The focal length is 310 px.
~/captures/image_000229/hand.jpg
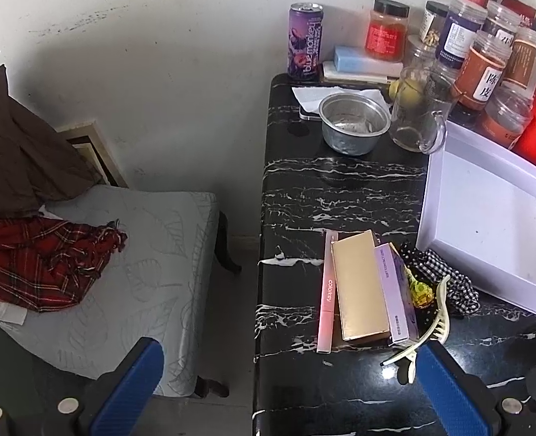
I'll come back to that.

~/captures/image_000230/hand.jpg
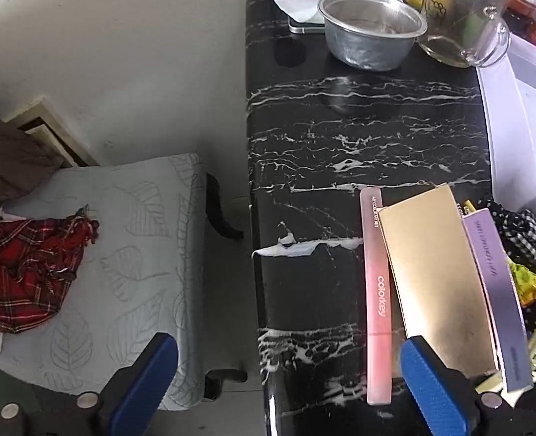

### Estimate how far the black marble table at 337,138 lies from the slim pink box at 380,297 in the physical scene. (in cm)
12.2 centimeters

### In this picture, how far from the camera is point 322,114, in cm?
23.3 centimeters

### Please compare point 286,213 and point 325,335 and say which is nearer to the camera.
Point 325,335

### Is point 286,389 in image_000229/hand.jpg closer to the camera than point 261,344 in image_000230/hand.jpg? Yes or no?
No

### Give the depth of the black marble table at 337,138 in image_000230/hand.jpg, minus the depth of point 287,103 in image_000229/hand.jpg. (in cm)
-26.2 centimeters

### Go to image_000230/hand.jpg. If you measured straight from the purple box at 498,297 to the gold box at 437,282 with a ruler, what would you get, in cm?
3.3 centimeters

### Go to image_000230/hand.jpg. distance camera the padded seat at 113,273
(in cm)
49.8 centimeters

